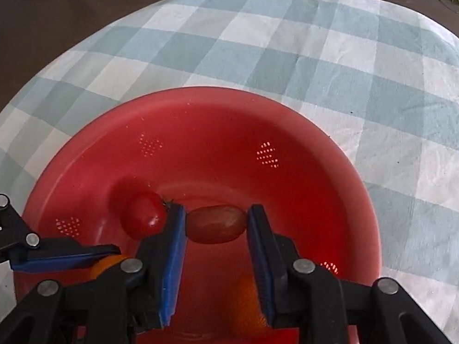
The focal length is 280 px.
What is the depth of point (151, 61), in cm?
28.3
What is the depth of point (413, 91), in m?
0.20
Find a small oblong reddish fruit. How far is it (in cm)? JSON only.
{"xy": [216, 224], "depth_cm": 11.5}
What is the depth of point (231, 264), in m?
0.16
